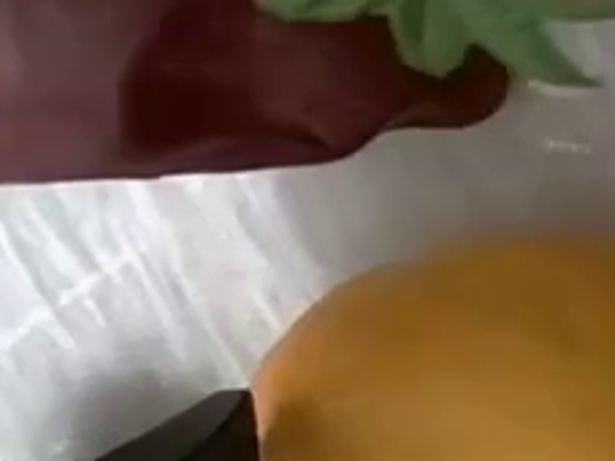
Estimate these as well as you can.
- Give me the depth of the lemon at 502,446.
A. 4.7 cm
B. 9.4 cm
- B. 9.4 cm
- Give me the depth of the point at 33,456.
A. 10.9 cm
B. 18.7 cm
- B. 18.7 cm
- Give me the depth of the point at 69,408.
A. 17.9 cm
B. 9.1 cm
- A. 17.9 cm
- Give me the depth of the point at 74,359.
A. 28.1 cm
B. 45.4 cm
C. 17.5 cm
- C. 17.5 cm
- Give me the depth of the point at 505,454.
A. 9.4 cm
B. 14.6 cm
C. 6.1 cm
D. 22.6 cm
- A. 9.4 cm
- Give me the depth of the point at 537,155.
A. 7.5 cm
B. 13.0 cm
C. 4.3 cm
- B. 13.0 cm
